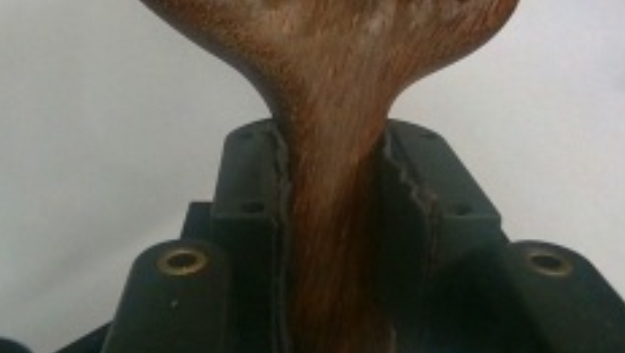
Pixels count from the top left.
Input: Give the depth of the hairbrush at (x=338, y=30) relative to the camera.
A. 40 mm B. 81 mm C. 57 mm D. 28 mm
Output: B
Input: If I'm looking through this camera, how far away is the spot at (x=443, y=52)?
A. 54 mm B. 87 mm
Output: B
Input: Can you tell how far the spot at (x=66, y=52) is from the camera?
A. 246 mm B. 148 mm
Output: A
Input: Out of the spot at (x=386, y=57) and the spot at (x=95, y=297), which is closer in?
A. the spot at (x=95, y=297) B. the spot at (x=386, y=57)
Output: B
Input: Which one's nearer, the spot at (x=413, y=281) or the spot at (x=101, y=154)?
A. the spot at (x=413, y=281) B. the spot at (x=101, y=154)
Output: A
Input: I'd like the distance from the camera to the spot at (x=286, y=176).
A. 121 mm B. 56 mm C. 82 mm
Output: C
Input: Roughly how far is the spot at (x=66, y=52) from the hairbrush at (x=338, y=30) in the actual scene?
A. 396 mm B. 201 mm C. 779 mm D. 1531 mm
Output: B
